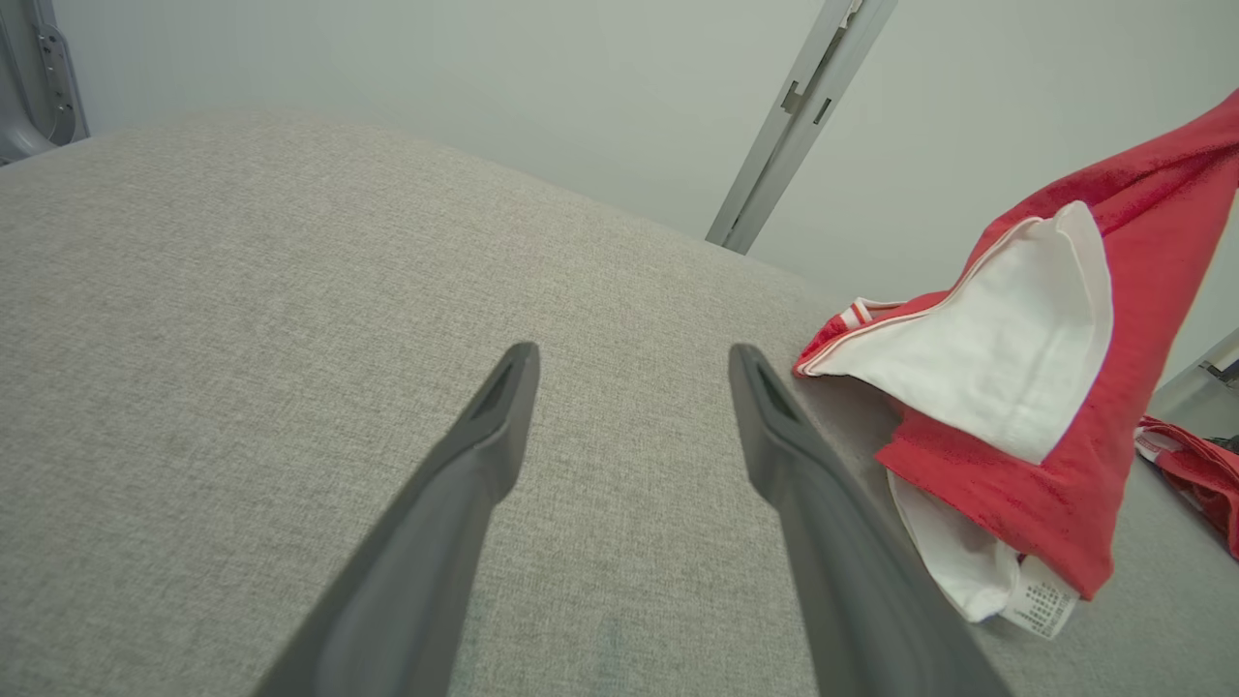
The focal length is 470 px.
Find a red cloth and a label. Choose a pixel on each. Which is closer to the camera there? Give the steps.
Red cloth: pixel (935, 458), depth ~ 22.3 cm
Label: pixel (1039, 608), depth ~ 19.5 cm
Compare the depths: 19.5 < 22.3
Answer: label
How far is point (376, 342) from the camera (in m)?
0.21
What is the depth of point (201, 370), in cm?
17.3
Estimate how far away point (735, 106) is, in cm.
64.0
